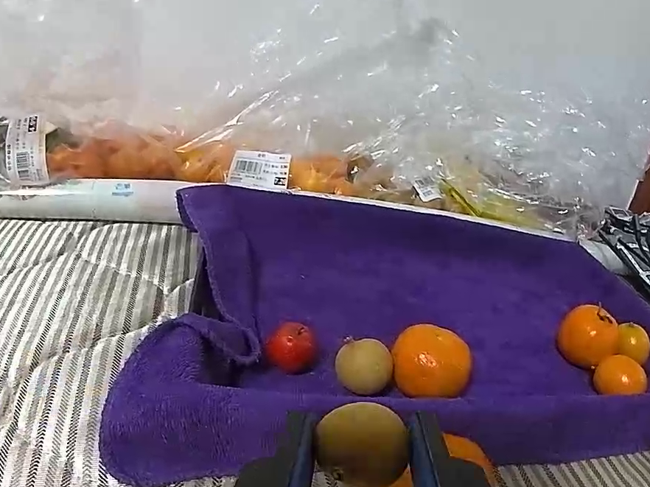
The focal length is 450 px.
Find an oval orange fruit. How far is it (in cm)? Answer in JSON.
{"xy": [431, 359], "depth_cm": 21.2}
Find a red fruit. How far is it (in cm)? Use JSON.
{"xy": [292, 349], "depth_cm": 21.2}
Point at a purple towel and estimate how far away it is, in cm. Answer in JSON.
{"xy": [193, 406], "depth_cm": 15.1}
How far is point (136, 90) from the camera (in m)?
0.359
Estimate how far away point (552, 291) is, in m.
0.367
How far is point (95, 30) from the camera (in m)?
0.225
